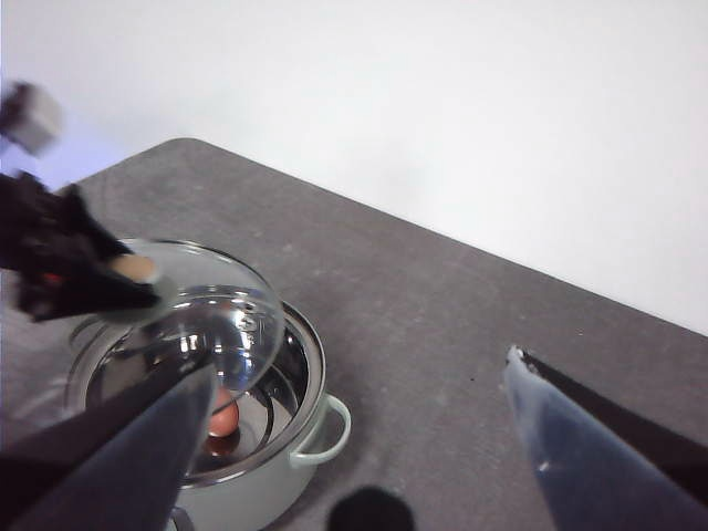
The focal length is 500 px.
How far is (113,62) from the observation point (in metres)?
1.079

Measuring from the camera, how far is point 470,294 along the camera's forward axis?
0.801 metres

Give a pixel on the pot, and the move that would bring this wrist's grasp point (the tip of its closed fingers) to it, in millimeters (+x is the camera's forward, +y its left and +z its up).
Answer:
(249, 496), offset (291, 96, -171)

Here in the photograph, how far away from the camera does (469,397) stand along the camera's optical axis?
2.129 feet

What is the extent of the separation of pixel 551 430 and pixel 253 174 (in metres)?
0.981

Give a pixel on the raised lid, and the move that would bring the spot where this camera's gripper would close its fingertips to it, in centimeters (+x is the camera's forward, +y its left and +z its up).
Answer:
(215, 315), offset (40.7, 16.0, -3.1)

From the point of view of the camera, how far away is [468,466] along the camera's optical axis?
1.881ft

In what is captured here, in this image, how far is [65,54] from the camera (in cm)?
113.5

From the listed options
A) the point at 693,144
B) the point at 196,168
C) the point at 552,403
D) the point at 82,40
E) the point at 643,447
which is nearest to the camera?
the point at 643,447

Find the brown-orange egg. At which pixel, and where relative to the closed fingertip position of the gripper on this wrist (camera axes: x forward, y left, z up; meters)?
(224, 414), offset (0.391, 0.145, -0.132)

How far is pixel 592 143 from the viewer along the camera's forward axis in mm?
705

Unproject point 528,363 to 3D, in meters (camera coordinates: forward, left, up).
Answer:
(0.120, -0.040, -0.024)

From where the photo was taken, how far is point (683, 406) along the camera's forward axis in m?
0.667

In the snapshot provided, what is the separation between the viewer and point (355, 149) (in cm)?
91.4

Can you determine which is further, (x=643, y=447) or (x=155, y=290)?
(x=155, y=290)

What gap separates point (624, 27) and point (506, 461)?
1.779ft

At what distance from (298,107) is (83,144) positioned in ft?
2.095

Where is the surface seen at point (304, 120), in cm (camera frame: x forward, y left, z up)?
(93.2, 10.8, 26.9)

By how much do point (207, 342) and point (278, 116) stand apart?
0.554 m

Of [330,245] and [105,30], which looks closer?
[330,245]
